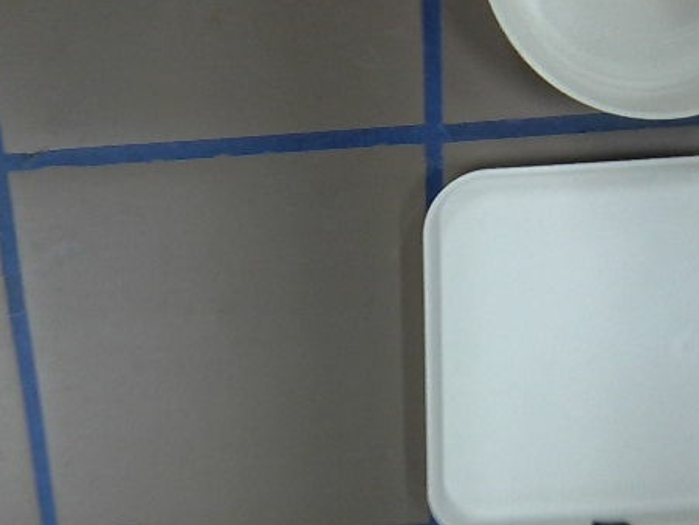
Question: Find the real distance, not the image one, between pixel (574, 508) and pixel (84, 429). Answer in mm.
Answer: 303

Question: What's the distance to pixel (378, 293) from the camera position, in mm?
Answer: 415

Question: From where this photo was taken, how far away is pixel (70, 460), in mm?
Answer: 423

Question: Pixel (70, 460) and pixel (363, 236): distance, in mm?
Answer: 222

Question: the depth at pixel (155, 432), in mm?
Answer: 423

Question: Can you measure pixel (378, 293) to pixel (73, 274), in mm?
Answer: 174

